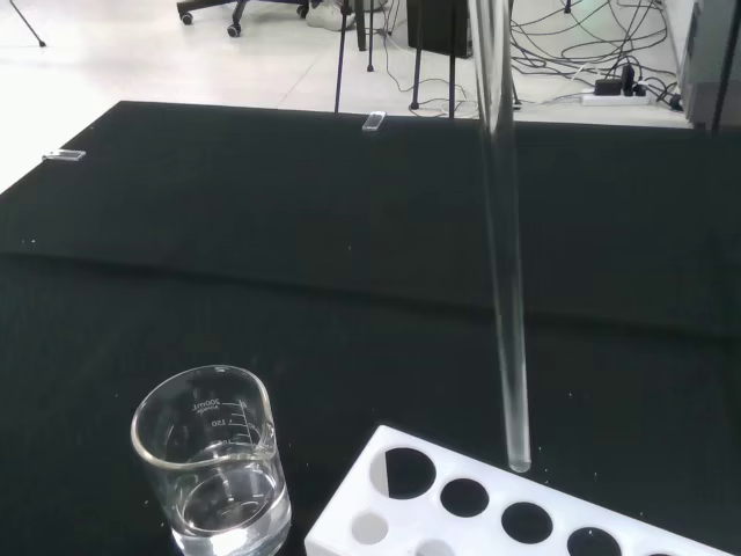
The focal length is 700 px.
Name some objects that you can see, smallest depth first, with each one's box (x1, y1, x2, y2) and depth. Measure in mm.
- glass beaker: [131, 365, 291, 556], 404 mm
- white power strip: [581, 88, 653, 107], 2683 mm
- black power adapter: [621, 64, 634, 97], 2712 mm
- black power adapter: [594, 79, 622, 96], 2721 mm

